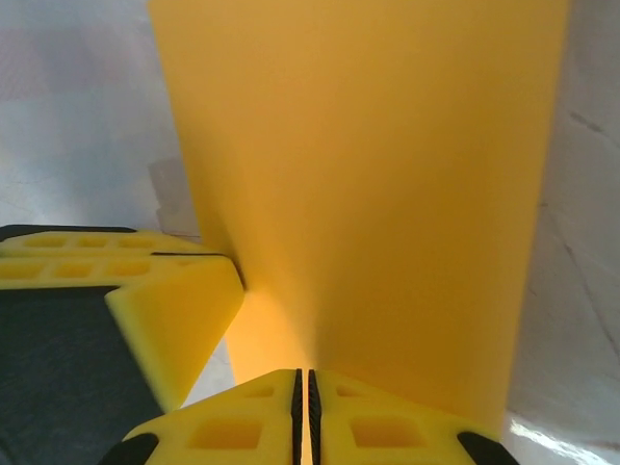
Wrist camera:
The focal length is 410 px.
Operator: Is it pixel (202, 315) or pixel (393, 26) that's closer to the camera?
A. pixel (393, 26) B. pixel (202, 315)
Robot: A
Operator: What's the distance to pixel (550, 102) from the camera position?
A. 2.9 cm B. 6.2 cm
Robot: B
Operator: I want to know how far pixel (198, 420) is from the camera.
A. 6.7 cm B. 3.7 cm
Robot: A
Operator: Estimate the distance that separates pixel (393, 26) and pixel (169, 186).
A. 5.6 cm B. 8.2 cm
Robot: B
